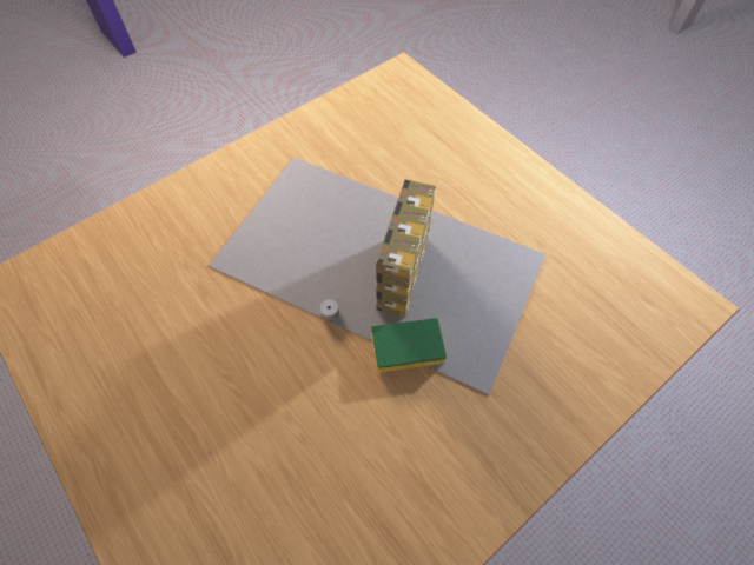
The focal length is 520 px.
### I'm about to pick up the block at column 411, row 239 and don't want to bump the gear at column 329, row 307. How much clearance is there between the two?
0.065 m

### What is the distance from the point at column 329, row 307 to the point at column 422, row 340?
0.173 m

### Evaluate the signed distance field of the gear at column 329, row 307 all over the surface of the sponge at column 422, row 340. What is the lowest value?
0.067 m

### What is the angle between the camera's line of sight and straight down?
31 degrees

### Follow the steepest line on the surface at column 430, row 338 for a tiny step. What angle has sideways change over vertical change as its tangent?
90 degrees

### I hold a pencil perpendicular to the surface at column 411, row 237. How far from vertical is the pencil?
1 degree

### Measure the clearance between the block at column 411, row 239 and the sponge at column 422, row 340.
0.021 m

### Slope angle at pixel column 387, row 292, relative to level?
90 degrees

